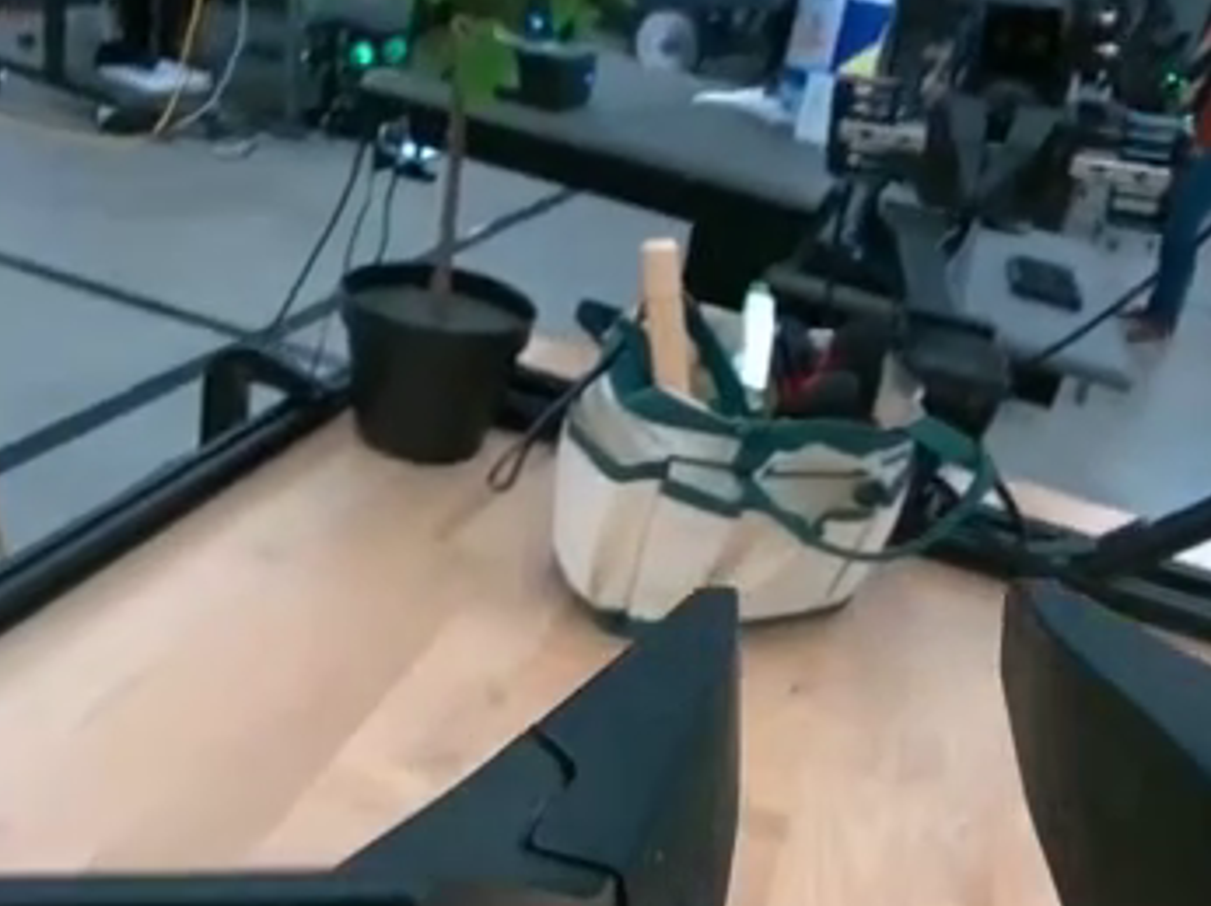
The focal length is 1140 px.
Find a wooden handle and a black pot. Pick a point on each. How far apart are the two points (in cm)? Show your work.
Wooden handle: at (659, 253), depth ≈ 51.0 cm
Black pot: at (435, 344), depth ≈ 66.3 cm
Offset across the image ≈ 14.7 cm
Depth offset = 66.3 - 51.0 = 15.3 cm
Total distance = sqrt(offset across the image^2 + depth offset^2) = sqrt(14.7^2 + 15.3^2) = 21.2 cm
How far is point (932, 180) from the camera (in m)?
0.581
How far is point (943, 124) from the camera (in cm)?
56.5
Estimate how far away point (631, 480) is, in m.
0.537
